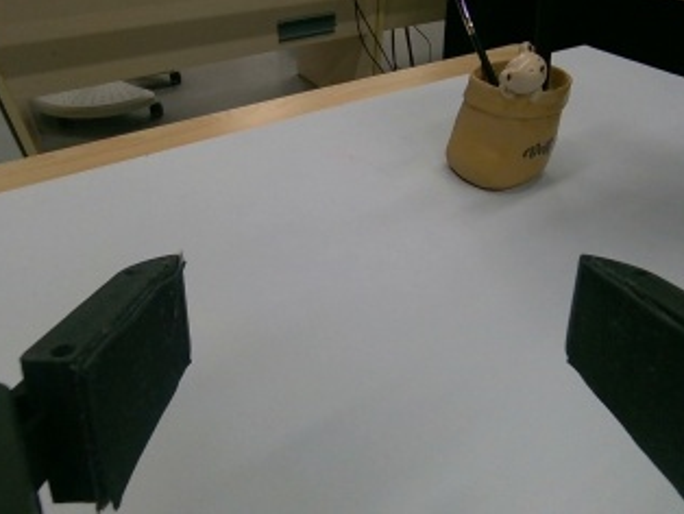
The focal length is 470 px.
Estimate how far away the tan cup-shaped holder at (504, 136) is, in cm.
35.7
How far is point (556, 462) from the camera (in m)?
0.20
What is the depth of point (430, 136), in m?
0.44
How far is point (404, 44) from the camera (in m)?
1.88
